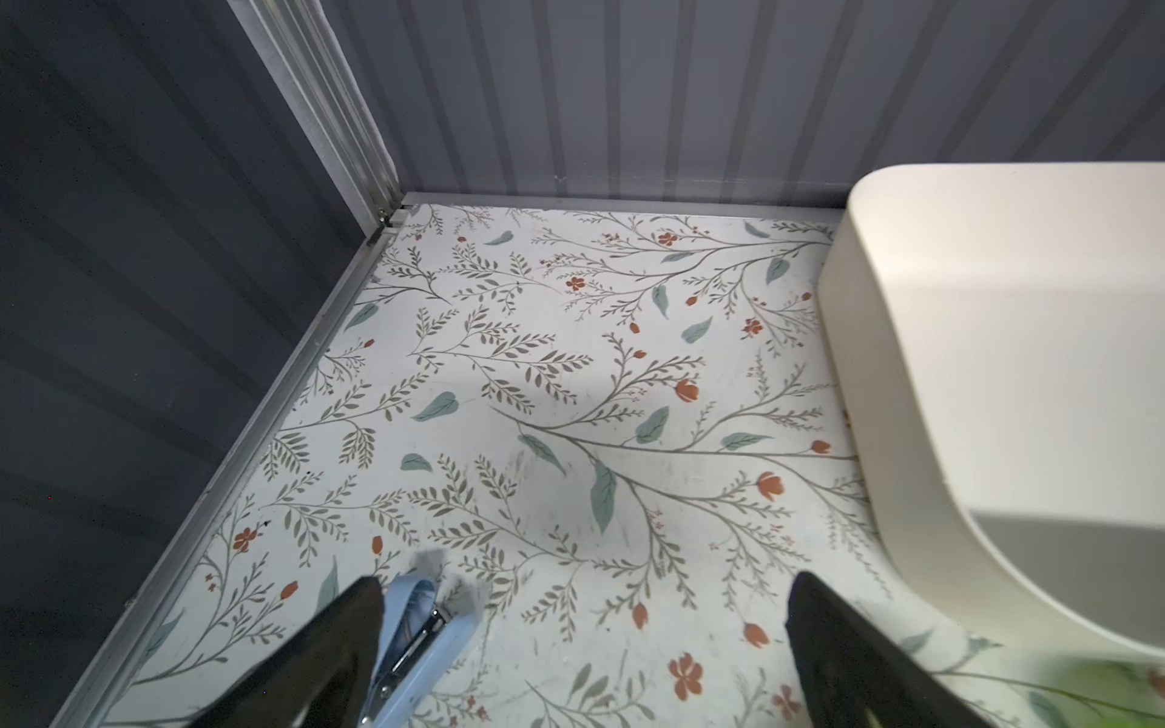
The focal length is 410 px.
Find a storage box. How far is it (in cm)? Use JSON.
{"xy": [1008, 347], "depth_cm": 27.0}
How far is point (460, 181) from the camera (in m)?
0.447
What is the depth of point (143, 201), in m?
0.267
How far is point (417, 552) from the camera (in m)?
0.236
